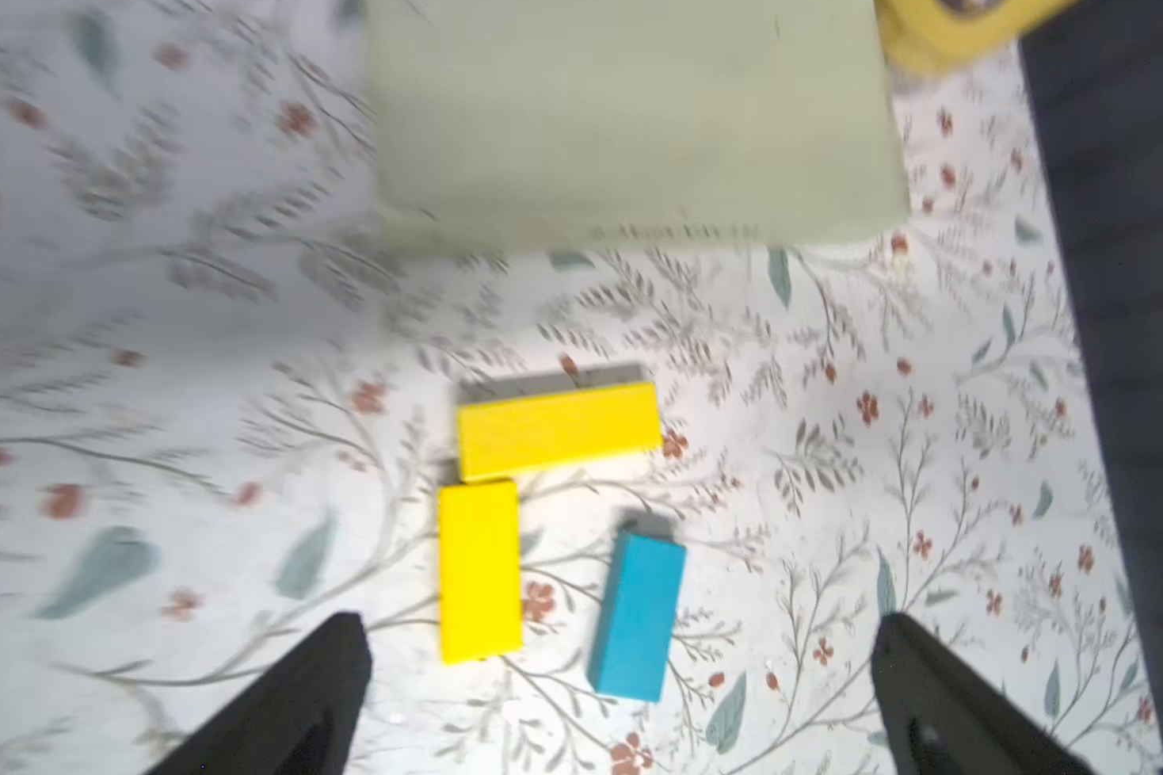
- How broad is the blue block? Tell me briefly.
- The true width of the blue block is 32 mm.
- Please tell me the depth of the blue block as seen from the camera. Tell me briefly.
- The range from the camera to the blue block is 221 mm.
